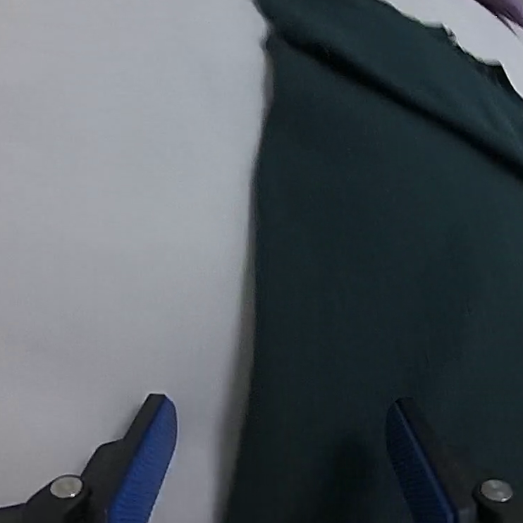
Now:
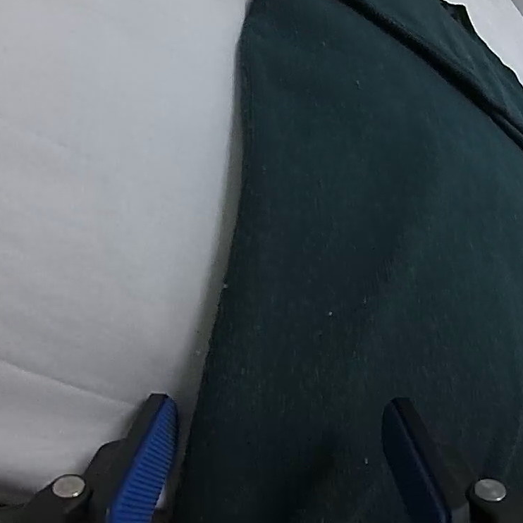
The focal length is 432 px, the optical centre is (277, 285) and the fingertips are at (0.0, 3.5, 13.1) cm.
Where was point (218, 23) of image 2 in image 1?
[232, 137]
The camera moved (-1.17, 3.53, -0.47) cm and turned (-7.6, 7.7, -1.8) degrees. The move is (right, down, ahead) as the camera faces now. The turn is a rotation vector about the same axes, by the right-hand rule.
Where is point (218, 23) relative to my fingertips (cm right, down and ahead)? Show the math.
In image 1: (232, 137)
Lens distortion: too large to triangulate
Depth by eye ≈ 15.2 cm
Right of the camera ≈ -2.4 cm
Down from the camera ≈ -10.7 cm
From the fingertips = (right, down, depth) - fingertips = (-2.4, -10.7, 15.2) - (0.0, 3.5, 13.1) = (-2.4, -14.2, 2.1) cm
Between the fingers? no
